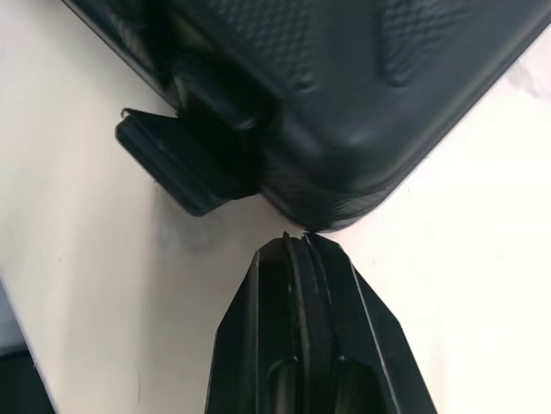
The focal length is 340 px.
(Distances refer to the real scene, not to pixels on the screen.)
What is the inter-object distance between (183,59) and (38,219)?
0.280 feet

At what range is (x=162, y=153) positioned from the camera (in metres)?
0.071

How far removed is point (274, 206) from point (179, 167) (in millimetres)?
25

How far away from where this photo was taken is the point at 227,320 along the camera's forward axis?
0.065m

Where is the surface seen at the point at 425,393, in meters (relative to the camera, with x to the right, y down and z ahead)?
(0.025, 0.030, 0.055)

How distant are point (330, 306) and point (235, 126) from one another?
3.8cm

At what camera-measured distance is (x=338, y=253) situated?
0.078m

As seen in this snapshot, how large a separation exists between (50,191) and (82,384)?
0.063 meters

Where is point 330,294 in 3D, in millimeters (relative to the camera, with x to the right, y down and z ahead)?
(11, 16, 65)

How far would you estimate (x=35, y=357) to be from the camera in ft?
0.351

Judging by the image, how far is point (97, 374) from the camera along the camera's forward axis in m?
0.103

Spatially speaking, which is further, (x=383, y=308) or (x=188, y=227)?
(x=188, y=227)

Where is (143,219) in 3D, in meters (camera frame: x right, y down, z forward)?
(-0.043, 0.004, 0.113)

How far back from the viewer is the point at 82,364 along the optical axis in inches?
4.09

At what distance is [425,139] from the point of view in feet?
0.198

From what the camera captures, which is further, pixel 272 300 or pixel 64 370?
pixel 64 370

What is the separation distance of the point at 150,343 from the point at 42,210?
59 mm

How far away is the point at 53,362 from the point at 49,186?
0.057m

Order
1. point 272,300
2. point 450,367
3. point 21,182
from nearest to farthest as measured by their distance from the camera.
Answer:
point 272,300
point 450,367
point 21,182

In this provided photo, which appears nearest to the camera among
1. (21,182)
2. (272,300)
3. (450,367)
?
(272,300)

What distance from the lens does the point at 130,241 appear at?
0.111m

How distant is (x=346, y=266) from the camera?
0.073 meters

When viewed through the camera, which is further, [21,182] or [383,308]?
[21,182]
